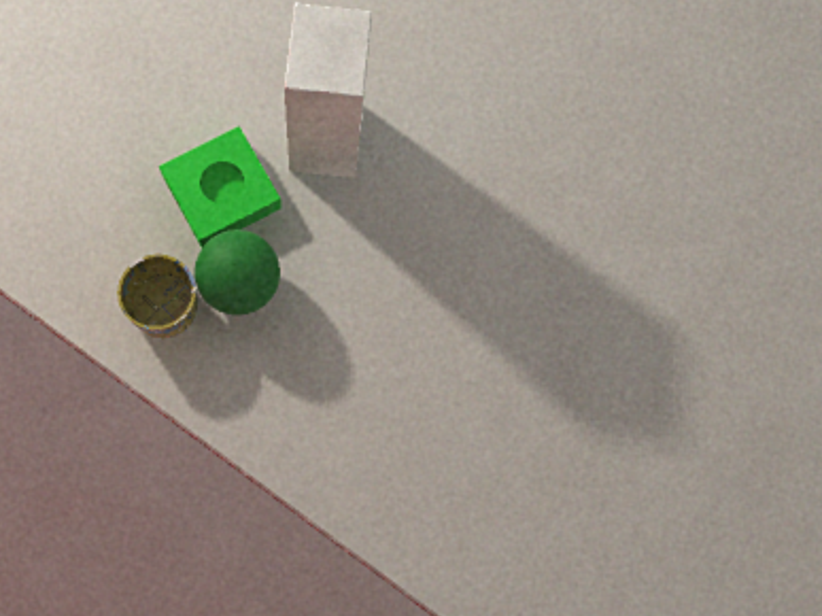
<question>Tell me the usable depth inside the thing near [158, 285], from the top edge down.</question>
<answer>4 centimeters</answer>
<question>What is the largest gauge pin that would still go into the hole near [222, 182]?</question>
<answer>3 centimeters</answer>
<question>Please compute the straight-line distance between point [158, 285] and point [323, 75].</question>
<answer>21 centimeters</answer>
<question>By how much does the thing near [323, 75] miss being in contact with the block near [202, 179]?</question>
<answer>2 centimeters</answer>
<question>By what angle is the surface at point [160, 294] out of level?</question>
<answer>0 degrees</answer>
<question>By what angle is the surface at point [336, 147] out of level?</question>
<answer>90 degrees</answer>
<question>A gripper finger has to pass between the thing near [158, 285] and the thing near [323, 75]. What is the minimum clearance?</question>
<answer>11 centimeters</answer>
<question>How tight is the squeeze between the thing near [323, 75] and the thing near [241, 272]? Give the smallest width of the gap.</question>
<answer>6 centimeters</answer>
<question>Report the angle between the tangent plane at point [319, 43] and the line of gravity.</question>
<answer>90 degrees</answer>
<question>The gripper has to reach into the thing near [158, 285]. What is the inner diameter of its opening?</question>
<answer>5 centimeters</answer>
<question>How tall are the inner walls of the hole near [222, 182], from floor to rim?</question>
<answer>1 centimeter</answer>
